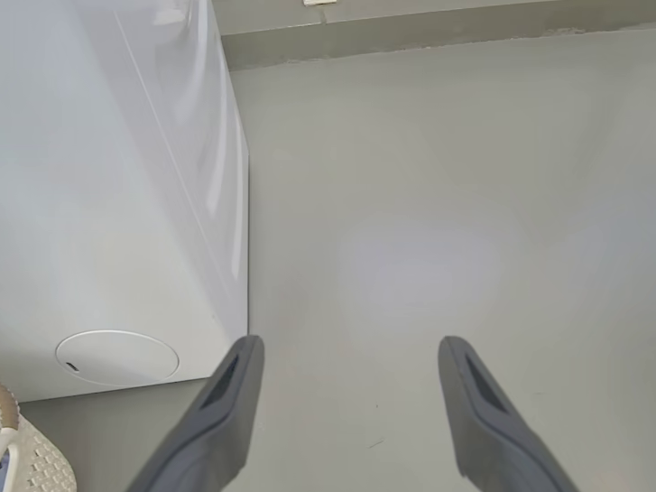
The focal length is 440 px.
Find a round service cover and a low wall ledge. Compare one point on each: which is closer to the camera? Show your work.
Round service cover: pixel (117, 356), depth ≈ 42.9 cm
Low wall ledge: pixel (481, 16), depth ≈ 89.0 cm
Comparison: 42.9 < 89.0
Closer to the camera: round service cover
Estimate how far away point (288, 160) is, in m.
0.726
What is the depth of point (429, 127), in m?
0.756
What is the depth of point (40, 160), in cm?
25.3
